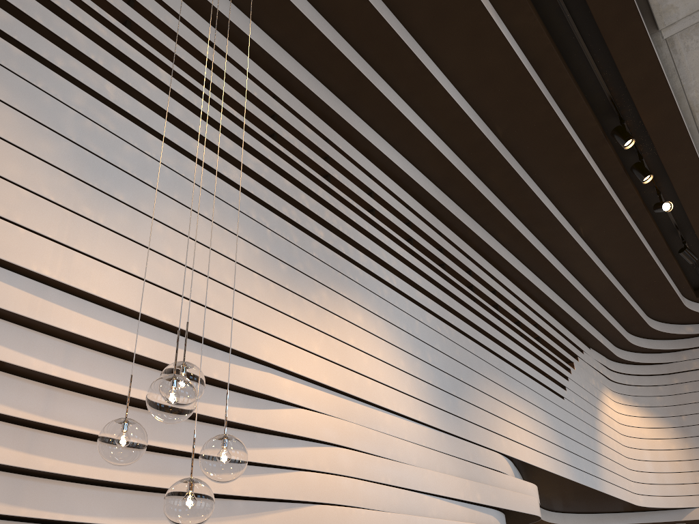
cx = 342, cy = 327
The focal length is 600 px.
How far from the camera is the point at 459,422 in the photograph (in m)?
5.11

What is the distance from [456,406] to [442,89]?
2.71 metres

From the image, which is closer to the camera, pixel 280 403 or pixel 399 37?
pixel 280 403

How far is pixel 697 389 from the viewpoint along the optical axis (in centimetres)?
984

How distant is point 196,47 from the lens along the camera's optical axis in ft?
12.6

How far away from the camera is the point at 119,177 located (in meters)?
2.95

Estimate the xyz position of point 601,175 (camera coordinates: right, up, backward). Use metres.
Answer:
(2.84, 1.67, -6.62)

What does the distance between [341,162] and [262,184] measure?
1137mm

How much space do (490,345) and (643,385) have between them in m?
5.31

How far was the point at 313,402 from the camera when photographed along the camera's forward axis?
3.70 metres

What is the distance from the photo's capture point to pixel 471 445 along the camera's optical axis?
5.19 metres

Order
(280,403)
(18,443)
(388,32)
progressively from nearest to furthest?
(18,443) < (280,403) < (388,32)

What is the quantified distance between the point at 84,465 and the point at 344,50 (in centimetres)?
351

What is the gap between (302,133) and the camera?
456 cm

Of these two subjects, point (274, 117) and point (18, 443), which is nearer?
point (18, 443)

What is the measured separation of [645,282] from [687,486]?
3.34 m

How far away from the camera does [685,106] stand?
611cm

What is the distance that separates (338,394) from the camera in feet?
12.8

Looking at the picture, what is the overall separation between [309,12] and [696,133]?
4.59m

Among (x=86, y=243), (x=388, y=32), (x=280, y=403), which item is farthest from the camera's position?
(x=388, y=32)

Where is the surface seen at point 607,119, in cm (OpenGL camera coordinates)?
(271, 213, -616)

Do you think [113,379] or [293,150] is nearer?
[113,379]

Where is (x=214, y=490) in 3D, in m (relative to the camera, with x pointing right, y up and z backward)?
(-0.68, -0.86, -3.16)
